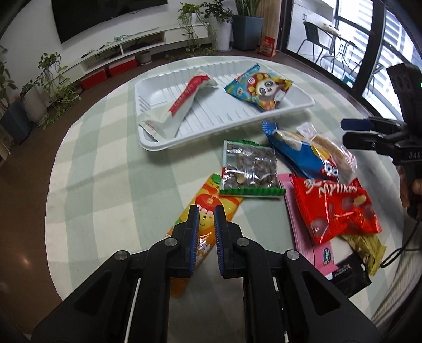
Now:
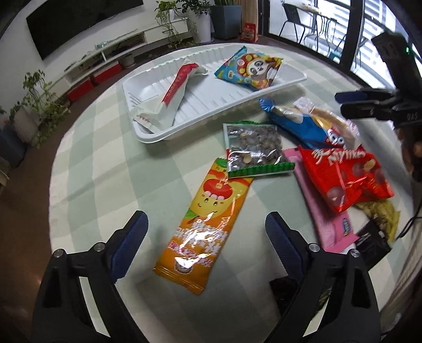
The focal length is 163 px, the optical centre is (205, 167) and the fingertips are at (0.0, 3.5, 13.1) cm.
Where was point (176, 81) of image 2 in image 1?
[185, 92]
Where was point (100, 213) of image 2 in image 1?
[96, 208]
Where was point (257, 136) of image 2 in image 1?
[254, 157]
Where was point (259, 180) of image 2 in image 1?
[249, 200]
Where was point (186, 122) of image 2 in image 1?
[189, 135]
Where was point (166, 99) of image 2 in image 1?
[173, 109]
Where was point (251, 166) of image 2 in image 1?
[243, 187]
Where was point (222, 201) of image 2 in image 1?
[210, 215]
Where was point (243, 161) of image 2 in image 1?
[236, 181]
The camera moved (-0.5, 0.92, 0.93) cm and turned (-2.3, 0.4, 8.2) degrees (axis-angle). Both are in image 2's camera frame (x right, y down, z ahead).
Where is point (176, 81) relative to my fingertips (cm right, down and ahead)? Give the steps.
Match in image 1: (185, 92)
Lens distortion: too large to triangulate
Estimated depth ~ 20.7 cm
Right of the camera ~ -4.2 cm
Down from the camera ~ -12.2 cm
From the fingertips = (right, down, depth) - fingertips = (-4.2, -12.2, 20.7) - (0.0, 3.5, 13.1) = (-4.2, -15.7, 7.6) cm
Would the fingertips close on that exact spot? no
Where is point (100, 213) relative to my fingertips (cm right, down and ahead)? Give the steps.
Match in image 1: (96, 208)
Lens distortion: too large to triangulate
Estimated depth ~ 15.6 cm
Right of the camera ~ -12.3 cm
Down from the camera ~ 5.3 cm
From the fingertips = (right, down, depth) - fingertips = (-12.3, 5.3, 15.6) - (0.0, 3.5, 13.1) = (-12.3, 1.8, 2.5) cm
Would the fingertips close on that exact spot? no
